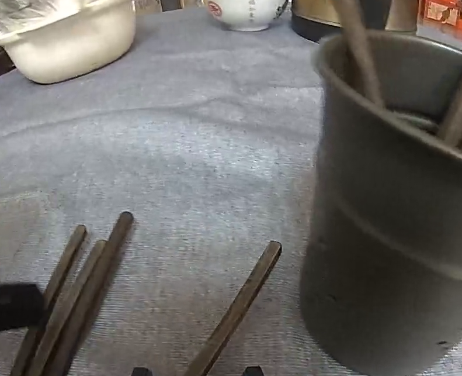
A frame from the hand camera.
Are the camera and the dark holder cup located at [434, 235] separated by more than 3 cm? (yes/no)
Yes.

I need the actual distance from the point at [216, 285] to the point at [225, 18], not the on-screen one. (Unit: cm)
37.4 cm.

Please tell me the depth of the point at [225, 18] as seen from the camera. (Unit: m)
0.421 m.

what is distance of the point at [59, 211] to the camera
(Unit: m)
0.200 m.

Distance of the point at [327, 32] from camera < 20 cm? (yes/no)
No.

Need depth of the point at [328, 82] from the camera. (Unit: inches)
3.0 in.

